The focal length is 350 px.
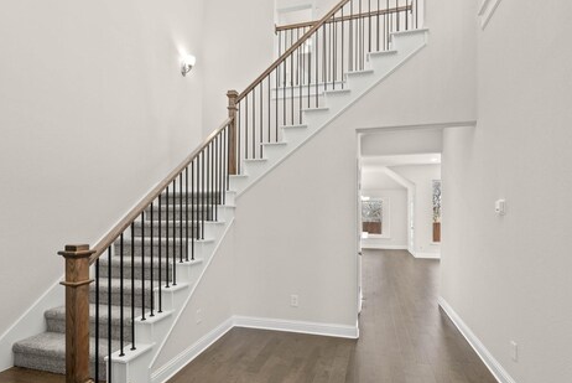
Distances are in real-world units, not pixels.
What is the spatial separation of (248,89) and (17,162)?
241 centimetres

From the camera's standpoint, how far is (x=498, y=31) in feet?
9.74

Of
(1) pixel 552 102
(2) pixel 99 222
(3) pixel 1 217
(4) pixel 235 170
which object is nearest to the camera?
(1) pixel 552 102

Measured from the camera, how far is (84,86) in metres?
3.42

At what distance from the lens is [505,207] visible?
8.97 feet

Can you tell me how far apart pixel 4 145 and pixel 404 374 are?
3.58m

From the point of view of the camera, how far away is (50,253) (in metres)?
2.99

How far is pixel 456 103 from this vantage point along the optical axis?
3570 mm

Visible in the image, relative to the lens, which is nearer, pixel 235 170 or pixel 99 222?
pixel 99 222

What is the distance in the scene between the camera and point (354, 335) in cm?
371

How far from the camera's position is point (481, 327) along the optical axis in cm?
324

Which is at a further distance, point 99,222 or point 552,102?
point 99,222

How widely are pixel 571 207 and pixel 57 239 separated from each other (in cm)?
370

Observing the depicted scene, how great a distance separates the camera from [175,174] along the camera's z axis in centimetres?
295

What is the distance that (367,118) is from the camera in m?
3.83

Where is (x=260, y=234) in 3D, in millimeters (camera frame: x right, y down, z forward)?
(-295, 509, 4065)

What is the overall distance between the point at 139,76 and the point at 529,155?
394 centimetres

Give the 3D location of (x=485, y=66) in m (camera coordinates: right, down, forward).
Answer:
(1.79, -1.11, 3.26)

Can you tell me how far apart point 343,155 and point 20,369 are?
3356 millimetres

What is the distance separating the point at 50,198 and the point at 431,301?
5.01m

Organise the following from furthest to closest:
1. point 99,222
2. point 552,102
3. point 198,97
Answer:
point 198,97 > point 99,222 > point 552,102

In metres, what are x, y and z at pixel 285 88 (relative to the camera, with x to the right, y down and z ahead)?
(-0.01, -1.44, 5.12)
